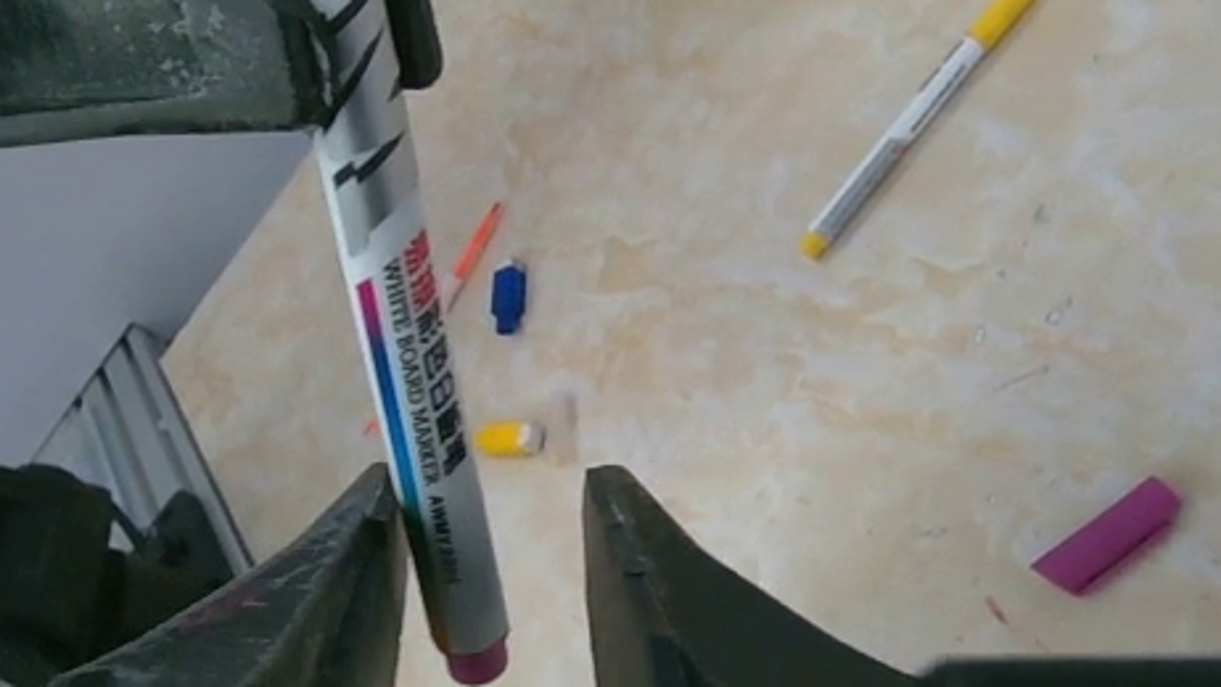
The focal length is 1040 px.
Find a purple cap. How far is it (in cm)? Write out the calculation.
Pixel: (1145, 513)
Endpoints: (1053, 582), (1174, 493)
Size in pixels = √((1174 − 1053)² + (582 − 493)²) = 150 px
Physical size ≈ 4.0 cm
Distance = focal length × physical size ÷ size in pixels = 1040 × 4.0 ÷ 150 = 27.7 cm
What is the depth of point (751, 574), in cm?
36.0
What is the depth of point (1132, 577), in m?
0.284
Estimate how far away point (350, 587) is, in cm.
10.2
